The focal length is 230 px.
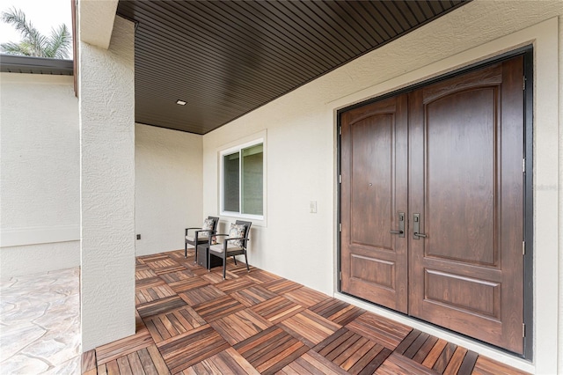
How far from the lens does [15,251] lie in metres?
3.77

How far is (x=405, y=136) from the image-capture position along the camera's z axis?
7.54ft

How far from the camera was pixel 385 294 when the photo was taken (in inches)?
96.3

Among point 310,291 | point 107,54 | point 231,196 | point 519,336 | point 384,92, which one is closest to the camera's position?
point 519,336

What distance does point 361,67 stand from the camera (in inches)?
101

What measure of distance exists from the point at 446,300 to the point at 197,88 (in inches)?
148

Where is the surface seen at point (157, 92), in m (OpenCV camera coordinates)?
(-1.83, -1.39, 3.45)

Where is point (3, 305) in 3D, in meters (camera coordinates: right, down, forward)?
(-3.22, 1.36, 2.71)

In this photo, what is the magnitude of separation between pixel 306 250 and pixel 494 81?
256 cm

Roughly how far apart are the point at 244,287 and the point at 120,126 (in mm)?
2430

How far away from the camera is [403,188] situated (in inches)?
91.0

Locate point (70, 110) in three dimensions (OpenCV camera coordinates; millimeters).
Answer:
(-3722, -1360, 4137)

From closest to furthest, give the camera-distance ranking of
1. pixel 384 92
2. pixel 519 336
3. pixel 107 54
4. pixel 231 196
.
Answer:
pixel 519 336
pixel 107 54
pixel 384 92
pixel 231 196

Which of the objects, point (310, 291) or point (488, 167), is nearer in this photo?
point (488, 167)

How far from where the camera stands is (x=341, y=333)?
217cm

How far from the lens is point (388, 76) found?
2379 millimetres

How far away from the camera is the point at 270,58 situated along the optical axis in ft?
8.51

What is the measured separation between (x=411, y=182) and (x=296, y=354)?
1.83 m

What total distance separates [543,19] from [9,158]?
21.2 ft

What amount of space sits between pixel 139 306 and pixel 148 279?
3.14 ft

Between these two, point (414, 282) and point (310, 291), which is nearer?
point (414, 282)

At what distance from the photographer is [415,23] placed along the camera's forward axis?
2.04 m
